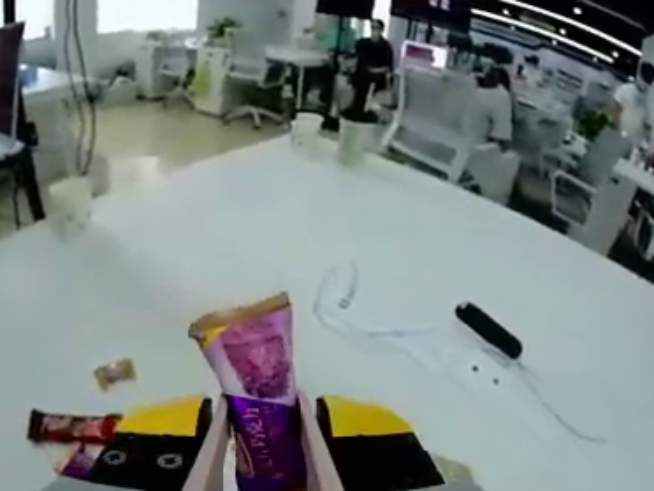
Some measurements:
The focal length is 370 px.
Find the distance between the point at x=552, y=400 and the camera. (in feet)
The camera is 1.3 ft from the point at x=552, y=400.
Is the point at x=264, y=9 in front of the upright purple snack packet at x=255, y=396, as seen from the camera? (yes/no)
no
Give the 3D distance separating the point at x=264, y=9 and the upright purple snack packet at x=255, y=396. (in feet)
That's roughly 21.6 ft.
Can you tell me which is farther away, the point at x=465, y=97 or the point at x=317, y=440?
Farther: the point at x=465, y=97
